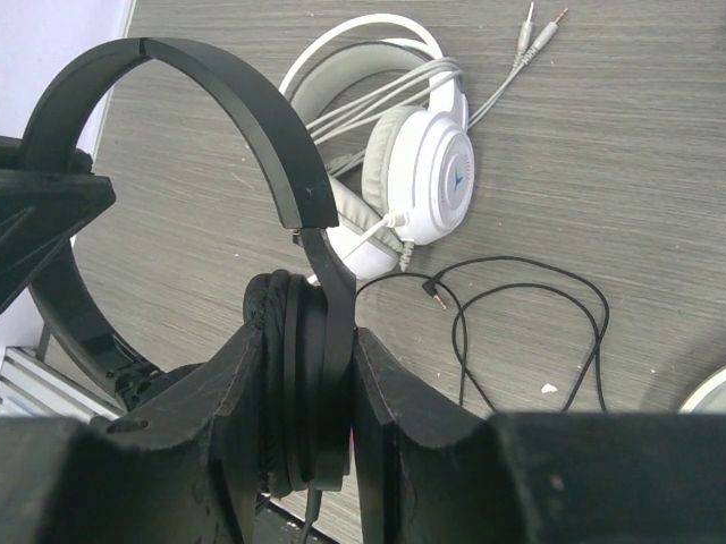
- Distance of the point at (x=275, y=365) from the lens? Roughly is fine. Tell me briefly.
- The range from the camera to the point at (x=275, y=365) is 13 centimeters.
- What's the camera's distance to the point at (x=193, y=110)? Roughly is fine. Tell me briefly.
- The camera is separated from the point at (x=193, y=110) by 55 centimeters.
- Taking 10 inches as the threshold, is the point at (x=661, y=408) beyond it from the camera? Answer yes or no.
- yes
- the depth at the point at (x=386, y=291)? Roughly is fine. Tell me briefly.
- Measured from the camera, the point at (x=386, y=291) is 44 centimeters away.
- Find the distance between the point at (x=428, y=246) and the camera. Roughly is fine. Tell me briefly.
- From the viewpoint of this photo, the point at (x=428, y=246) is 43 centimeters away.
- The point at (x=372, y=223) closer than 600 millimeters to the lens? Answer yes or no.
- yes
